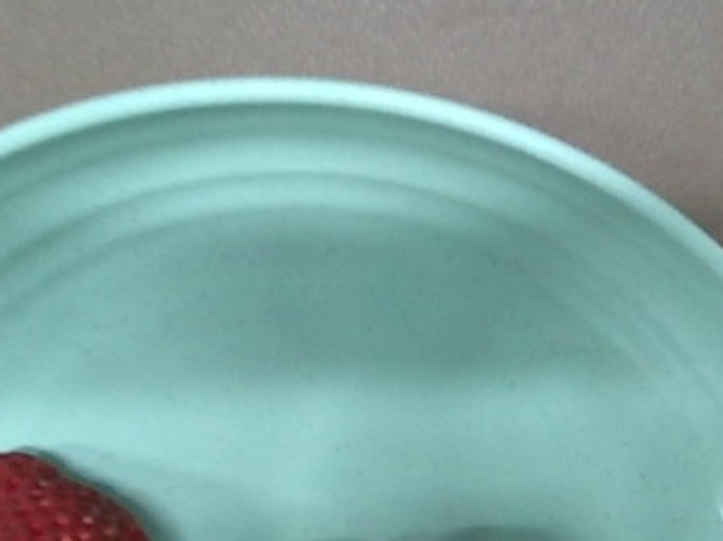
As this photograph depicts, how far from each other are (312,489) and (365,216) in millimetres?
49

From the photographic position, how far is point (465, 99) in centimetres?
15.4

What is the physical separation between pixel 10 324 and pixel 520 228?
0.085 metres

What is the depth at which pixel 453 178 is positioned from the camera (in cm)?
14.3

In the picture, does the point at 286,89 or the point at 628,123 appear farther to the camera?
the point at 628,123

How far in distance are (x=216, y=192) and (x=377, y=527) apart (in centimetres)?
6.5

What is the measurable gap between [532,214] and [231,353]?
0.056 metres

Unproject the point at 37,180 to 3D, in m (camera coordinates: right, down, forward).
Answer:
(-0.047, -0.013, 0.142)

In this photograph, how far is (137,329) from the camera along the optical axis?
0.160m

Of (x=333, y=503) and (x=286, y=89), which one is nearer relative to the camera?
(x=286, y=89)

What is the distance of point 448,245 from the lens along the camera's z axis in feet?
0.498

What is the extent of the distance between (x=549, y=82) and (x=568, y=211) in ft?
0.085

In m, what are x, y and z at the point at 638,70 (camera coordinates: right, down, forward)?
(0.046, -0.033, 0.151)

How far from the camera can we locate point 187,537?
166mm

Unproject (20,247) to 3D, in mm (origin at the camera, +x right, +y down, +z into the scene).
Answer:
(-53, -3, 151)

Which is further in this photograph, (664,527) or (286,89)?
(664,527)

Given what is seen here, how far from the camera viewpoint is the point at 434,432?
15.9cm

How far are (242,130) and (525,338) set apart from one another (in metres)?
0.057

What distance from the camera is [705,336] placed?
14.2 cm

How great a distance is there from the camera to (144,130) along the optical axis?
0.450 ft

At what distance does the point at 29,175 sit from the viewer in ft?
0.462
